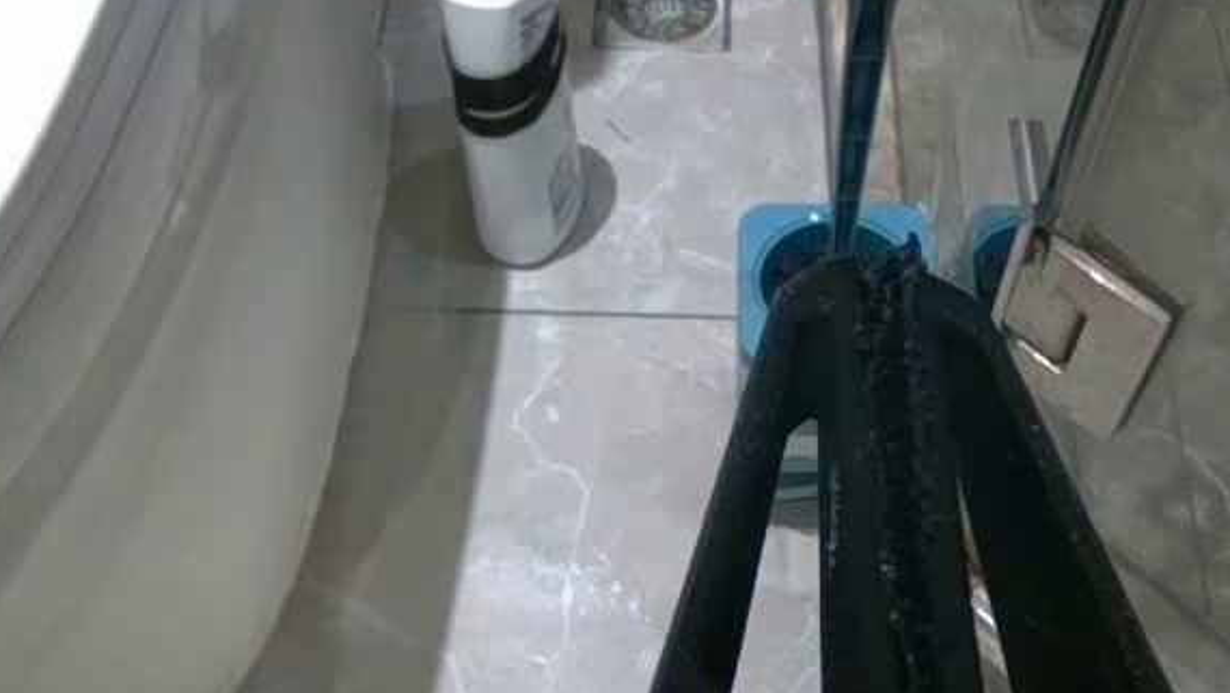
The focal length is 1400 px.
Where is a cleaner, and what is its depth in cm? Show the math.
Location: (503, 70)
Edges: (450, 72), (566, 57)
Span in the image = √((566 − 450)² + (72 − 57)²) = 117 px
Physical span ≈ 6.0 cm
Distance from the camera = focal length × physical span / span in the image = 1400 × 6.0 / 117 = 71.8 cm
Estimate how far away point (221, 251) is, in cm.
57.8
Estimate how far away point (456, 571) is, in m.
0.719
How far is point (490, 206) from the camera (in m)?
0.774
